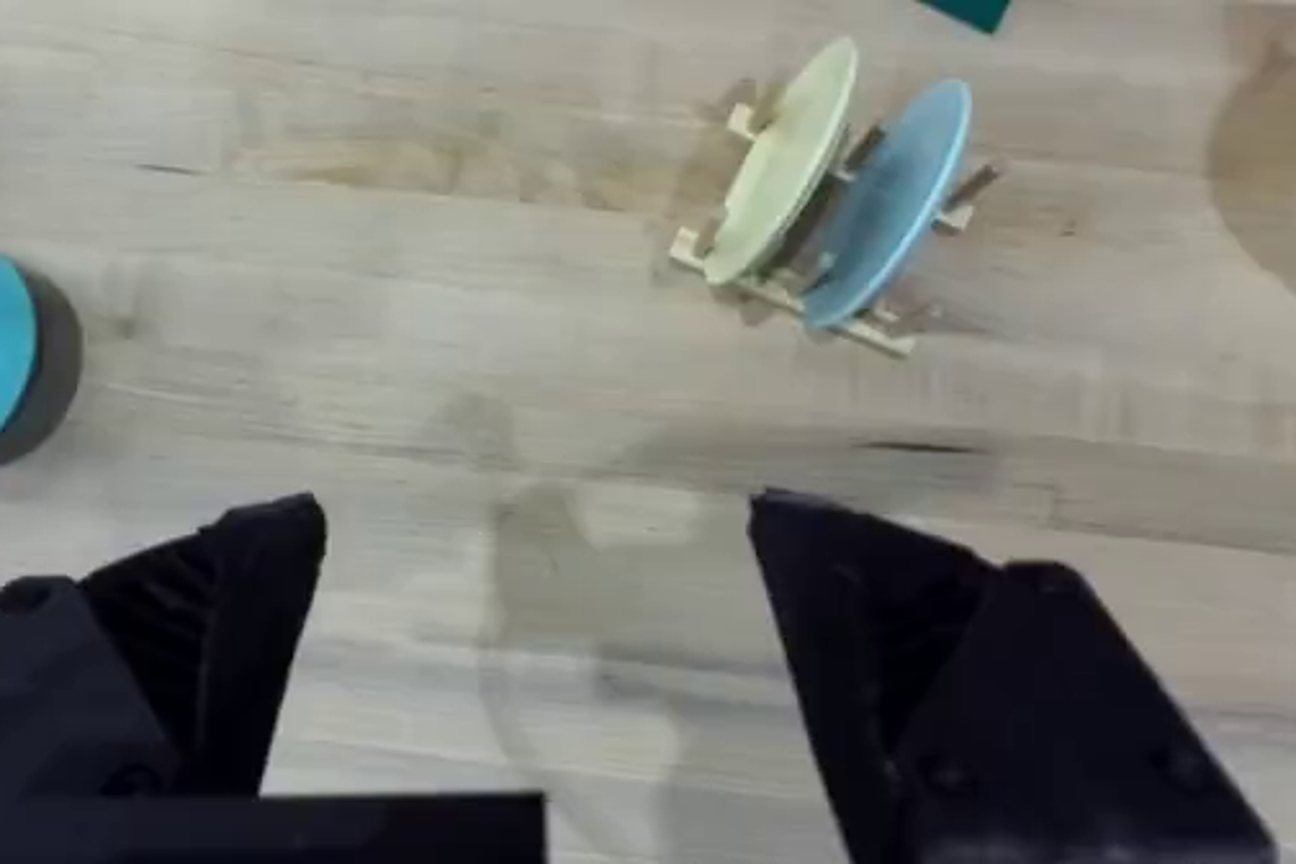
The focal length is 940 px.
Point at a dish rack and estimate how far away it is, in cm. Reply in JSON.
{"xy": [875, 335], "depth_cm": 46.1}
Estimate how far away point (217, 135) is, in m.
0.49
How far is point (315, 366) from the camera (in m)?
0.48
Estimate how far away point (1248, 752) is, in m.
0.46
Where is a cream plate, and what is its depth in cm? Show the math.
Position in the image: (785, 155)
Edges: (707, 279), (857, 54)
Size in the image = sqrt((857 - 707)^2 + (279 - 54)^2) = 270 px
Actual size: about 11.2 cm
Depth = focal length * actual size / size in the image = 940 * 11.2 / 270 = 39.0 cm
